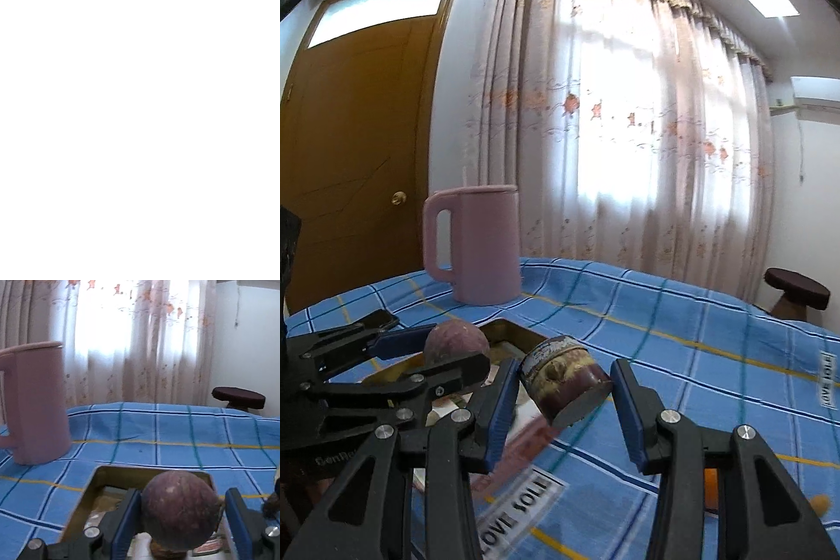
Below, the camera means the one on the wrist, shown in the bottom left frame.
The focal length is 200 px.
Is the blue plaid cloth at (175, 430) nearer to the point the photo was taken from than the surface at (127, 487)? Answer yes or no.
no

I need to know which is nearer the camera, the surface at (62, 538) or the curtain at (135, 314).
surface at (62, 538)

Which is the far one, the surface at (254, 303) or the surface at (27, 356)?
surface at (254, 303)

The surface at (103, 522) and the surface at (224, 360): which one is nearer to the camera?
surface at (103, 522)

